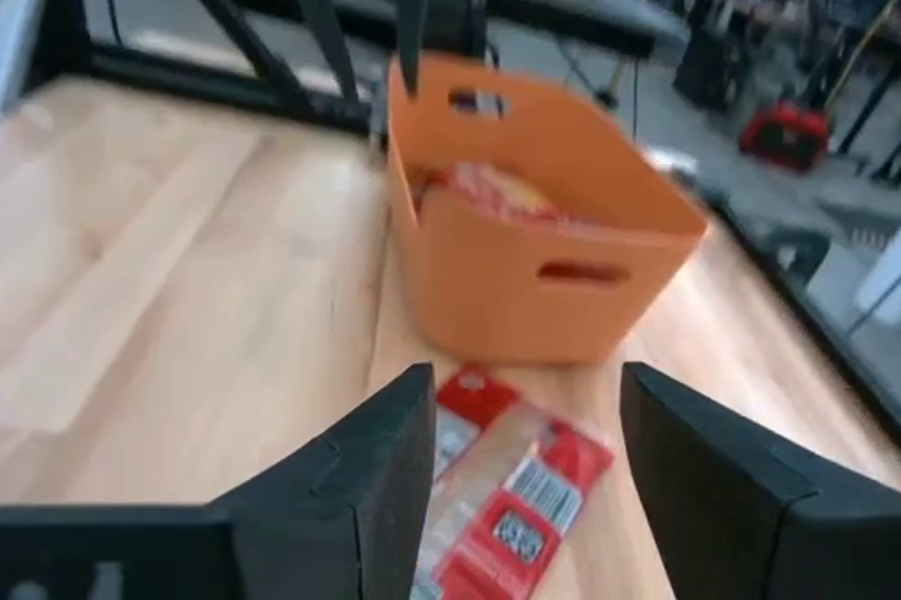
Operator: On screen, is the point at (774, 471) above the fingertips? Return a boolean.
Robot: False
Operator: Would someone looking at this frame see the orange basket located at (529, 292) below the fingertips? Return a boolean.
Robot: False
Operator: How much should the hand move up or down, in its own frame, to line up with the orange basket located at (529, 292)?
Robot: Down: 0.065 meters
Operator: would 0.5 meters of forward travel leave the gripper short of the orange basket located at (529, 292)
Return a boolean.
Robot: False
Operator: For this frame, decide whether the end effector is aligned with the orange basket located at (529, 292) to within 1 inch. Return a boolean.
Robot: False
